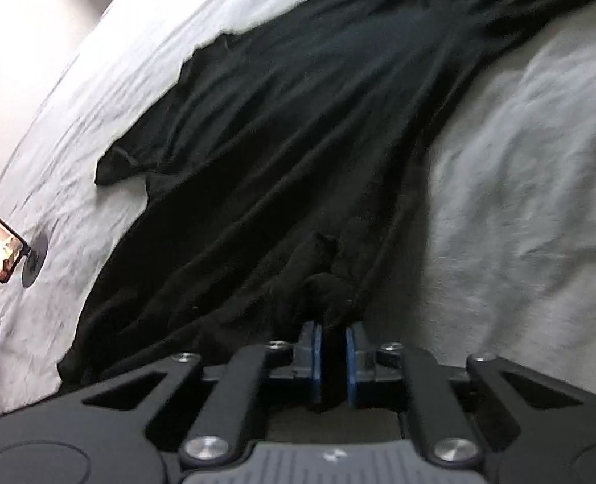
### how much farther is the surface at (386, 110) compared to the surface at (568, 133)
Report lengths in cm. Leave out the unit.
8.1

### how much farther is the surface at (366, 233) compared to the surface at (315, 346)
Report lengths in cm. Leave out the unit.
11.7

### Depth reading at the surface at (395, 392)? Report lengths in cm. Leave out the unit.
8.4

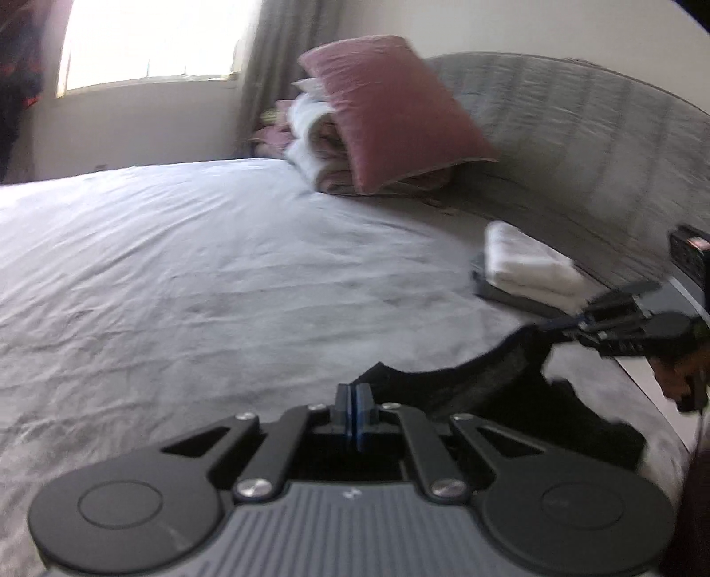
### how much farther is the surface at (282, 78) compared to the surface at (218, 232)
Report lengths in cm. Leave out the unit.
127.9

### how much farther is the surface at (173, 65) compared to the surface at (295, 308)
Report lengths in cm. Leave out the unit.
122.3

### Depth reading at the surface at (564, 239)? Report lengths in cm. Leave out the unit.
77.8

